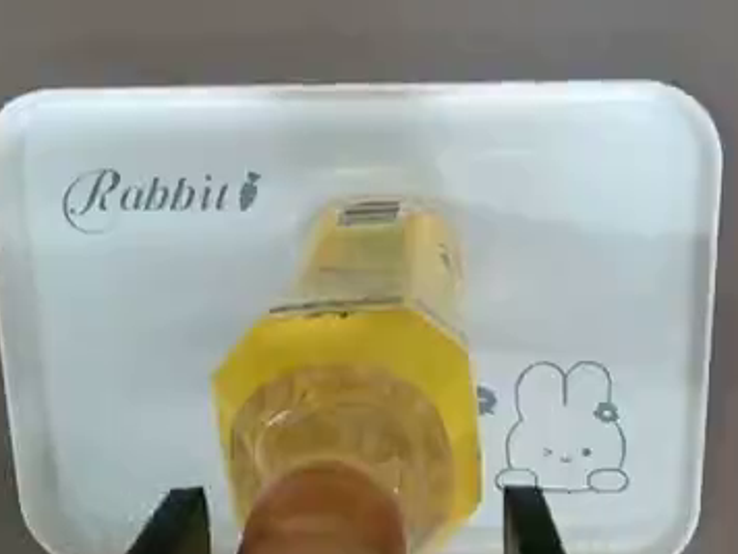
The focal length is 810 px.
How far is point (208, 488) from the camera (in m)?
0.366
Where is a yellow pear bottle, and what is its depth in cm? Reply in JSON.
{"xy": [345, 395], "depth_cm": 15.8}
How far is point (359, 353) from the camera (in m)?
0.170
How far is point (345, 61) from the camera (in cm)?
32.8
